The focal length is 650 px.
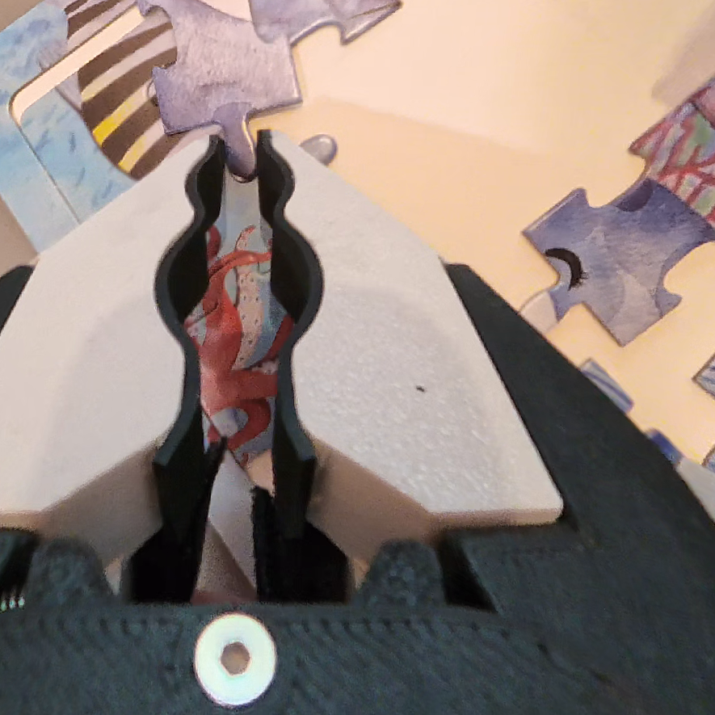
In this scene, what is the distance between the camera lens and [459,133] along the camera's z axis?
15.2cm

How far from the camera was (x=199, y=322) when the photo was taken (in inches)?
6.16

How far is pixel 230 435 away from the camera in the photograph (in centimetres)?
16.2

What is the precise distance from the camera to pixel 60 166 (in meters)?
0.15

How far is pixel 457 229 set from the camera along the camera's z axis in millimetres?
156

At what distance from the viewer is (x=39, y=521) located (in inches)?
2.49

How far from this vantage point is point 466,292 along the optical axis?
3.71 inches
